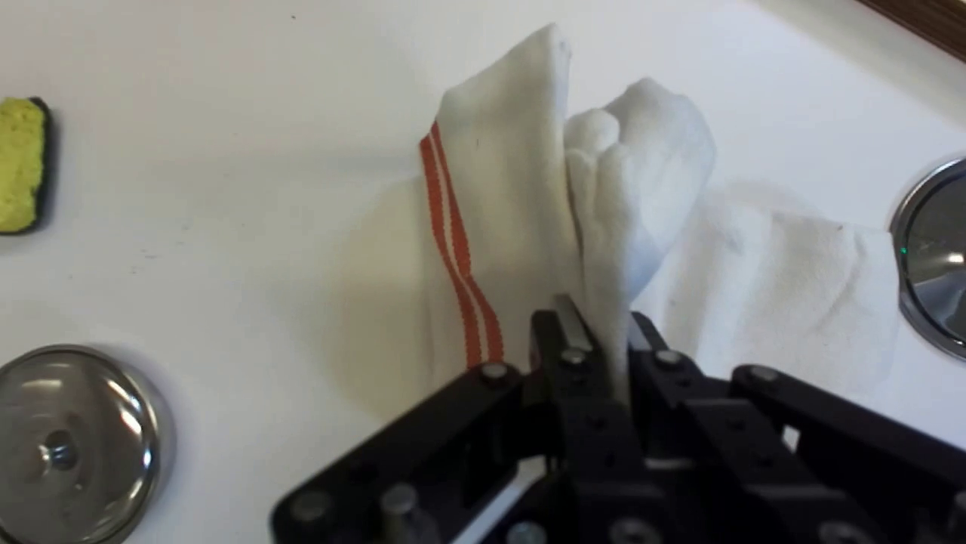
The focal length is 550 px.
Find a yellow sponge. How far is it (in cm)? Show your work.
Location: (25, 115)
Edge pixels: (24, 99), (24, 230)
Size in the image = 230 - 99 = 131 px
Actual size ≈ 6.8 cm
Depth = focal length * actual size / size in the image = 550 * 6.8 / 131 = 28.5 cm
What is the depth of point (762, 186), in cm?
27.5
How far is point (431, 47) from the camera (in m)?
0.290
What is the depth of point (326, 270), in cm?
28.3
